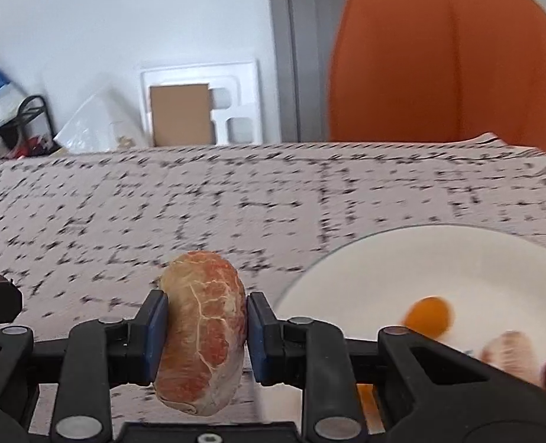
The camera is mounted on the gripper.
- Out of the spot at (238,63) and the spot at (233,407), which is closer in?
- The spot at (233,407).
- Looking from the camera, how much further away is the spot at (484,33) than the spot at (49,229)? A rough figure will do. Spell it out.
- Twenty-eight centimetres.
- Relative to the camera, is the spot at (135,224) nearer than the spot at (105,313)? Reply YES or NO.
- NO.
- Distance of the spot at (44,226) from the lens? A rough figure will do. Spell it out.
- Thirty-six centimetres.
